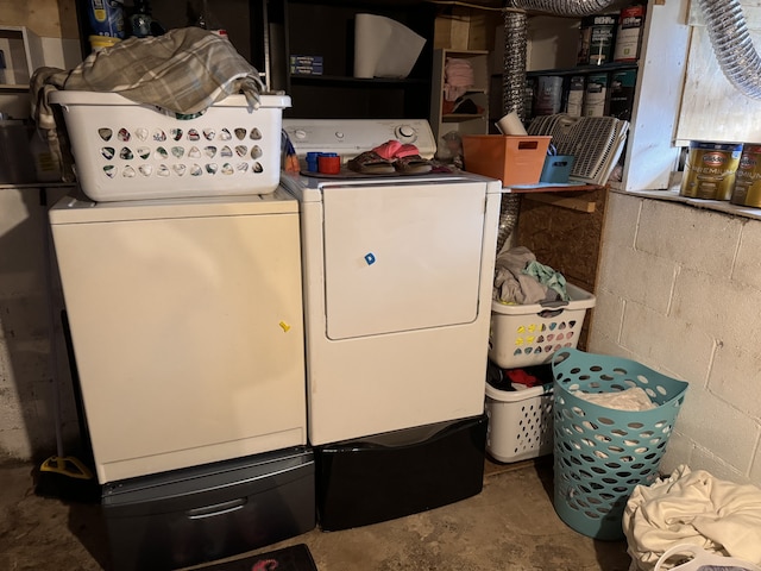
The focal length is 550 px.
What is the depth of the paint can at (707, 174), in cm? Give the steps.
Opposite edges: (716, 142), (705, 200)
True span ≈ 18.4 cm
Span in pixels = sqrt((716 - 705)^2 + (200 - 142)^2) = 59 px
Depth = focal length * true span / span in pixels = 550 * 18.4 / 59 = 171.5 cm
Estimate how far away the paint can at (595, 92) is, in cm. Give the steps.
Opposite edges: (597, 73), (594, 117)
True span ≈ 16.1 cm
Span in pixels = sqrt((597 - 594)^2 + (117 - 73)^2) = 44 px
Depth = focal length * true span / span in pixels = 550 * 16.1 / 44 = 201.2 cm
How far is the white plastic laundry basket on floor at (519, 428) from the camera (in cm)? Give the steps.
Opposite edges: (519, 389), (519, 462)
True span ≈ 27.1 cm
Span in pixels = 462 - 389 = 73 px
Depth = focal length * true span / span in pixels = 550 * 27.1 / 73 = 204.2 cm
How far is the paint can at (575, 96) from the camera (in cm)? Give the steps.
Opposite edges: (578, 75), (574, 117)
True span ≈ 16.1 cm
Span in pixels = sqrt((578 - 574)^2 + (117 - 75)^2) = 42 px
Depth = focal length * true span / span in pixels = 550 * 16.1 / 42 = 210.8 cm
